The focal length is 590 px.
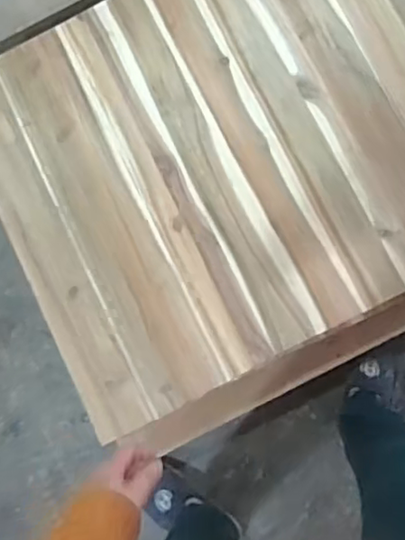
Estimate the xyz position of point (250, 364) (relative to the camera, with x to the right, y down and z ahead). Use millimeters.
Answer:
(83, 151, 1046)

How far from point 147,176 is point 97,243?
5.80 inches

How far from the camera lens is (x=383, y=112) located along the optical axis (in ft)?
3.227

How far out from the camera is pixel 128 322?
3.496 ft

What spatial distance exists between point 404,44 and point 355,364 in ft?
2.027

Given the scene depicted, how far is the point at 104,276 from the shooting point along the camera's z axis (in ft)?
3.493

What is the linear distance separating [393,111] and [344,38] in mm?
156

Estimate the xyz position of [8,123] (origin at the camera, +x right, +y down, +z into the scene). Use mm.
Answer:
(-355, -274, 1079)

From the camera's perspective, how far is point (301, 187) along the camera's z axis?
101.9 centimetres

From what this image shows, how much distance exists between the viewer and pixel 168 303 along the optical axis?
105.5 cm

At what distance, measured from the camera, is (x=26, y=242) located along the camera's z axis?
1.091 m

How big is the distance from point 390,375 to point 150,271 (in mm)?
546

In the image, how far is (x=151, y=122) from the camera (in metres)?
1.036

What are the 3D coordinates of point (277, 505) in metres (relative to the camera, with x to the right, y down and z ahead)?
(0.154, 0.457, 1.296)

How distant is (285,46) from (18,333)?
819 millimetres

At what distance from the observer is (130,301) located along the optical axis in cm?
106.1

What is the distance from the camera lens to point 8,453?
4.433 ft

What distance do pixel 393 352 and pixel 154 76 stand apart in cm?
72.6
